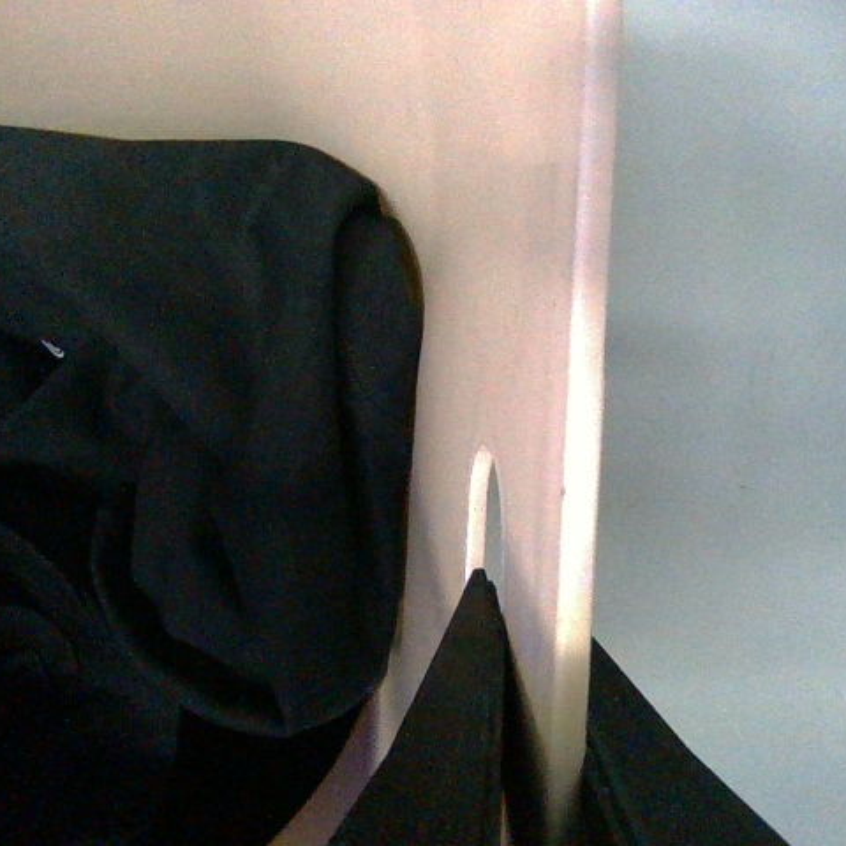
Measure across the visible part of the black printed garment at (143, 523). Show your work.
Real size: about 20.3 cm
Edges: (143, 143), (143, 771)
Apparent size = 771 - 143 = 628 px
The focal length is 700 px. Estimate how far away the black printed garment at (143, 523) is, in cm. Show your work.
Depth = focal length * real size / apparent size = 700 * 20.3 / 628 = 22.6 cm
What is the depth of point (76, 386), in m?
0.240
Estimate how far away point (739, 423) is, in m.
0.332
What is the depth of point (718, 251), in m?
0.324
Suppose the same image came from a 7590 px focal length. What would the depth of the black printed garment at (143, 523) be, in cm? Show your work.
Depth = focal length * real size / apparent size = 7590 * 20.3 / 628 = 245.3 cm
